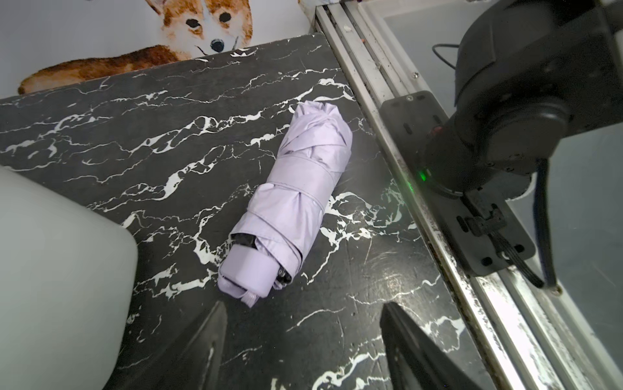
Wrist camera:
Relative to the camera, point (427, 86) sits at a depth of 28.0 cm.
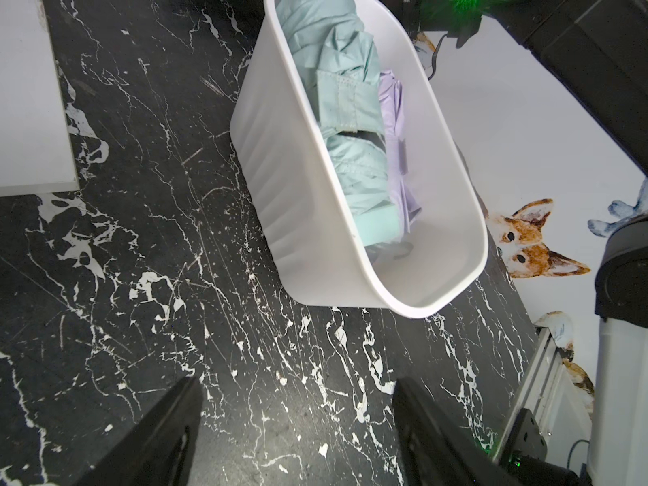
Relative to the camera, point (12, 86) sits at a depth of 16.7 cm.
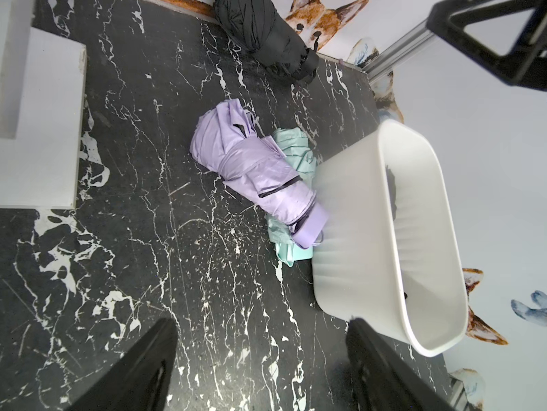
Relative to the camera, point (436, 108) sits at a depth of 51.8 cm.
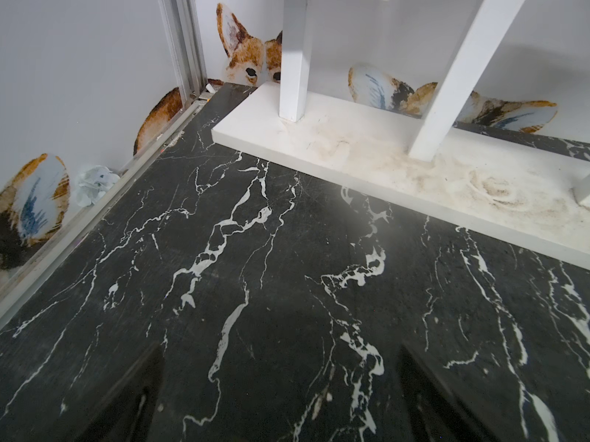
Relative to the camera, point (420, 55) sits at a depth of 33.7 cm.
